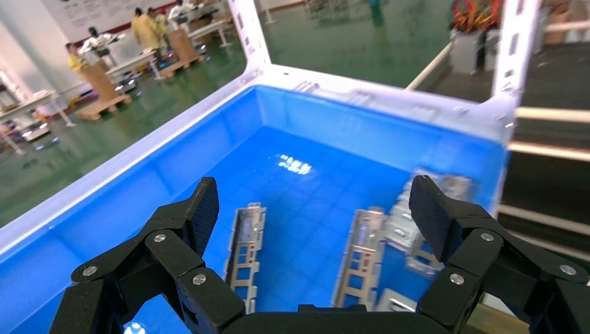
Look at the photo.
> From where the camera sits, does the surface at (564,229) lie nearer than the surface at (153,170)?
Nope.
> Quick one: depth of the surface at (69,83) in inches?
170.0 in.
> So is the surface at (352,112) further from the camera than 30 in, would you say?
Nope.
